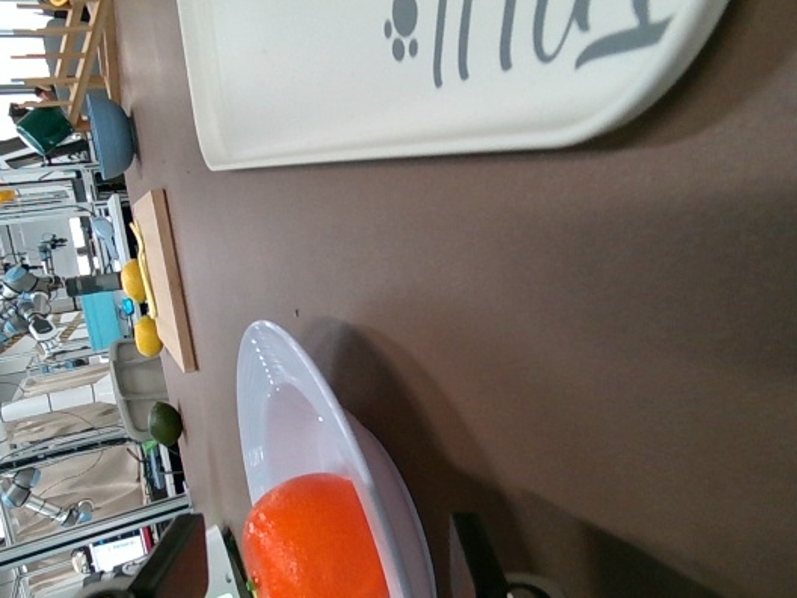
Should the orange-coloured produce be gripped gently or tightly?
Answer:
Gently
lateral/vertical alignment correction for the orange located at (x=316, y=561)
Round it. Reply in plain English.
Answer:
Move 0.01 m left and 0.04 m down.
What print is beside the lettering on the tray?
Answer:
Paw
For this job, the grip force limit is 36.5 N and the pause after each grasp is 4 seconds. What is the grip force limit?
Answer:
The grip force limit is 36.5 N.
Given the gripper's current pointing direction, how far ahead of the fingertips is the orange located at (x=316, y=561)? Round it. Reply in plain English.
Answer:
Around 0.05 m to go.
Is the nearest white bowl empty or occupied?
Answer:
Occupied
